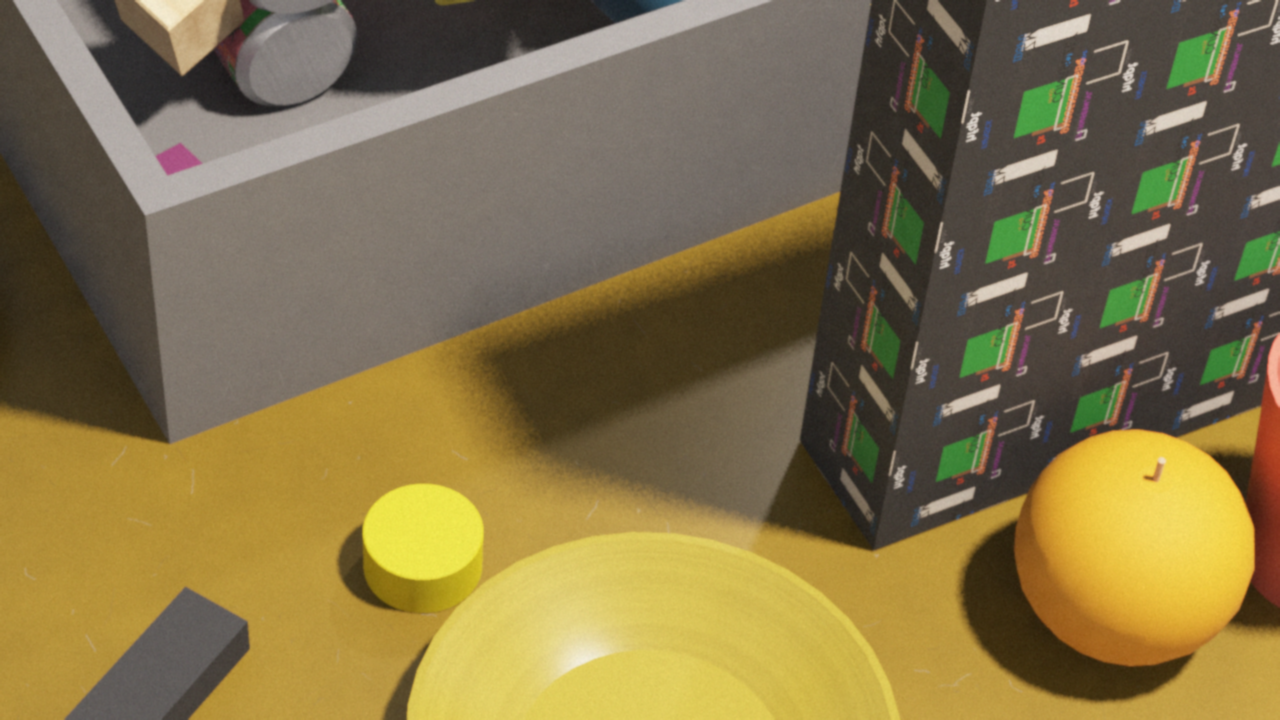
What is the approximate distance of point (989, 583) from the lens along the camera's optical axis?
3.229 ft

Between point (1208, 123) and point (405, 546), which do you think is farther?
point (405, 546)

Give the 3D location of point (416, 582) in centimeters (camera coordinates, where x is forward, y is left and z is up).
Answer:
(94.7, 7.7, -7.7)

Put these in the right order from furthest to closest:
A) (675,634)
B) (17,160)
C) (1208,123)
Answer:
(17,160), (675,634), (1208,123)

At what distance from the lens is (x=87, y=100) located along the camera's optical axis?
0.947 m

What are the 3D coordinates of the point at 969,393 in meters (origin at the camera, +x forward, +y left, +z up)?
(0.943, -0.113, -0.011)

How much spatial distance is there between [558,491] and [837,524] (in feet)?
0.334

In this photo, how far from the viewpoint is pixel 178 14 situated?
1.039 m

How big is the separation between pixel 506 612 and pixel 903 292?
0.175 metres

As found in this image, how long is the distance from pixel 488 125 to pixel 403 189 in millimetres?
38

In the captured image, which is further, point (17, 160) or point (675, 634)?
point (17, 160)

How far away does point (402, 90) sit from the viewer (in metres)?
1.129

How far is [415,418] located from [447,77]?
0.594 feet

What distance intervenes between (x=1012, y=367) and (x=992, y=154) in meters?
0.117

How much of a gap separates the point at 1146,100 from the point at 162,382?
35.9cm

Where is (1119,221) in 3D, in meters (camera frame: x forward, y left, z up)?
(0.909, -0.158, 0.046)

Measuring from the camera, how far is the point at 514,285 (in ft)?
3.421

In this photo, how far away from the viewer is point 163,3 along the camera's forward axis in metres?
1.040

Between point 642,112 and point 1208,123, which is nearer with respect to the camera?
point 1208,123

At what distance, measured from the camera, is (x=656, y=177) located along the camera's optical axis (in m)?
1.041

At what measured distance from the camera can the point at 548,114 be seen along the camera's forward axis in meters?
0.983

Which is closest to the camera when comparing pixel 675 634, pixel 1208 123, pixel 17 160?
pixel 1208 123

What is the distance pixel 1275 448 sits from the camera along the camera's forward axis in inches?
36.71
